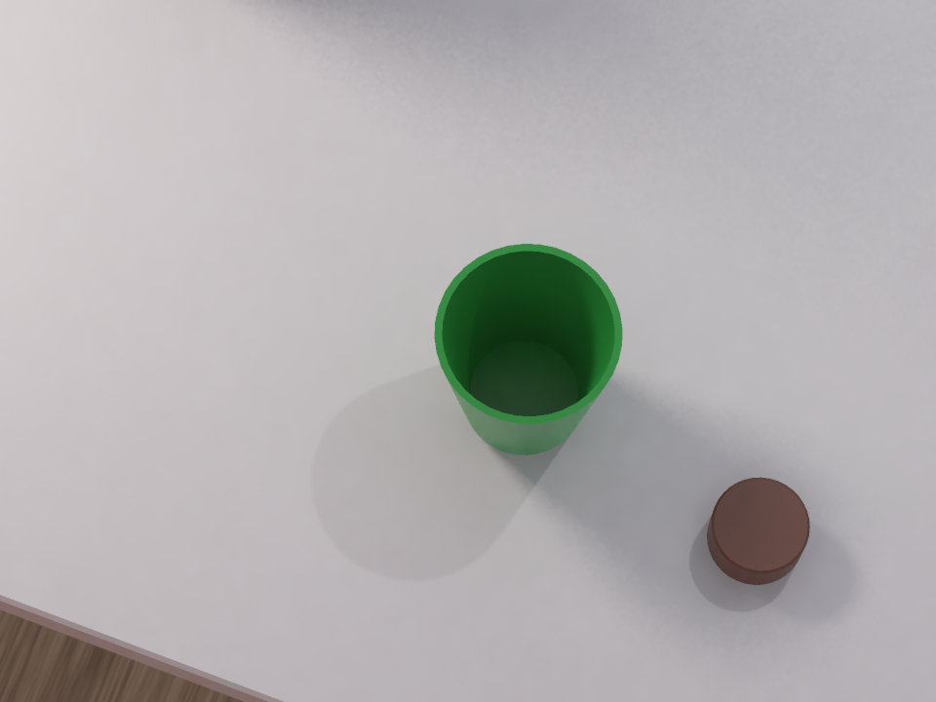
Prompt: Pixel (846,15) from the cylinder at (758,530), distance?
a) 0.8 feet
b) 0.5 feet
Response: a

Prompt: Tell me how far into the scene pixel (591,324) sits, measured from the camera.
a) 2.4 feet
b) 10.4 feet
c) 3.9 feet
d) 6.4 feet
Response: c

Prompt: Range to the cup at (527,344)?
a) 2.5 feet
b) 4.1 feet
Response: b

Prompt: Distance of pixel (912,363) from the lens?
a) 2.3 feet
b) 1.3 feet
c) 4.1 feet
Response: c

